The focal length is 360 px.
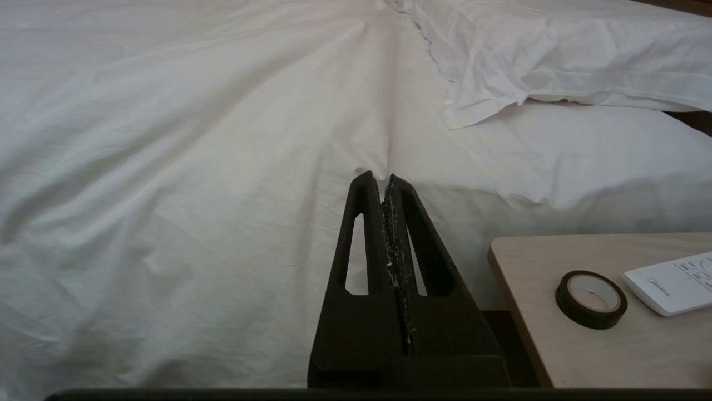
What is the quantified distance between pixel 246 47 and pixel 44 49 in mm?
505

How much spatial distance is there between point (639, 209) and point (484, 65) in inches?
10.54

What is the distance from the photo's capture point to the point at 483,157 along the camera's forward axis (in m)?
0.44

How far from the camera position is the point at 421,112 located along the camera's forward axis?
51.3 cm

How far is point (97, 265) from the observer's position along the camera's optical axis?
1.183ft

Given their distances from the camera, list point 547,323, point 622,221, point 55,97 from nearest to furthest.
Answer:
point 547,323, point 55,97, point 622,221

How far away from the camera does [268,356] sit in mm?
374

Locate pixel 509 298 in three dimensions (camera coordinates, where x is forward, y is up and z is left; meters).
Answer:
(0.354, -0.094, -0.151)

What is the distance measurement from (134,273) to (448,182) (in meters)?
0.35

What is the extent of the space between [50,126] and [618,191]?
618 mm

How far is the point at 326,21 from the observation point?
0.50 meters

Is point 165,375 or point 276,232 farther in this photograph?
point 165,375

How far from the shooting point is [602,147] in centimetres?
44.4

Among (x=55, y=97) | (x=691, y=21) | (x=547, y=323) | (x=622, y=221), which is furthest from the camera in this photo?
(x=691, y=21)

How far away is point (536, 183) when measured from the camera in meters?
0.43

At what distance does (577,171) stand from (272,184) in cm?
35.7

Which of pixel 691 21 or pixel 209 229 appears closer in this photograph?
pixel 209 229

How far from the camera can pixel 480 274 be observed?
48.4cm

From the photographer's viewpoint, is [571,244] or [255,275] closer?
[255,275]

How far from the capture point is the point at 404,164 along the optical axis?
1.419 feet

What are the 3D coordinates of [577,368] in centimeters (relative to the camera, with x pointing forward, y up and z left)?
(29.1, -13.5, -18.0)

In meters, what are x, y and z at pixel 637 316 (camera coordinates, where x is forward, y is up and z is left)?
(0.329, -0.105, -0.260)

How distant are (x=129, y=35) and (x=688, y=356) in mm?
1011
